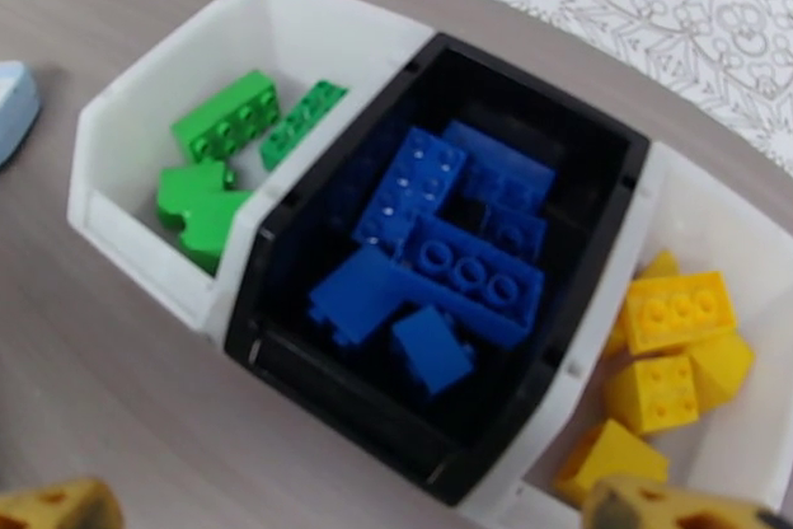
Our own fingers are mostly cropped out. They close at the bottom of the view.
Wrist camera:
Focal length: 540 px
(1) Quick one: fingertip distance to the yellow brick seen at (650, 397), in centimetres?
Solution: It's 16.6 centimetres.
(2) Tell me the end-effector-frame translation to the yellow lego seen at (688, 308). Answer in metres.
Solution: Go 0.153 metres right, 0.036 metres down and 0.120 metres forward.
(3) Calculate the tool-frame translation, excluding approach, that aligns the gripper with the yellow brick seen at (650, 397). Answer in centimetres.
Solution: You'd move 12.4 centimetres right and 6.2 centimetres down.
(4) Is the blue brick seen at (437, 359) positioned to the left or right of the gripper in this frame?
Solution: Should be right.
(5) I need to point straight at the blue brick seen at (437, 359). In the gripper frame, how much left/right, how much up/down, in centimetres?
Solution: The alignment correction needed for the blue brick seen at (437, 359) in the tool frame is 2.8 centimetres right and 4.4 centimetres down.
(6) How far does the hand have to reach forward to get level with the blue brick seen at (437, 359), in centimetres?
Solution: Looks like 10.4 centimetres.
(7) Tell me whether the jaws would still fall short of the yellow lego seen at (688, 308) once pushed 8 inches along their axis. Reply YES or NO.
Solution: NO
